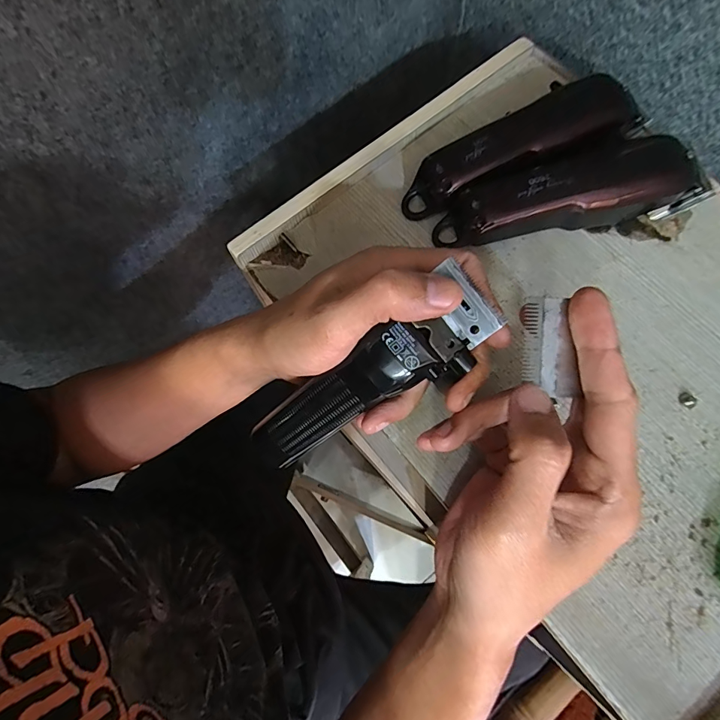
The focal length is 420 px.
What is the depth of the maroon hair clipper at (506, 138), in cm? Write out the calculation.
Opposite edges: (400, 206), (637, 104)
Physical size ≈ 18.2 cm
Size in pixels = sqrt((637 - 400)^2 + (206 - 104)^2) = 258 px
Depth = focal length * physical size / size in pixels = 420 * 18.2 / 258 = 29.6 cm
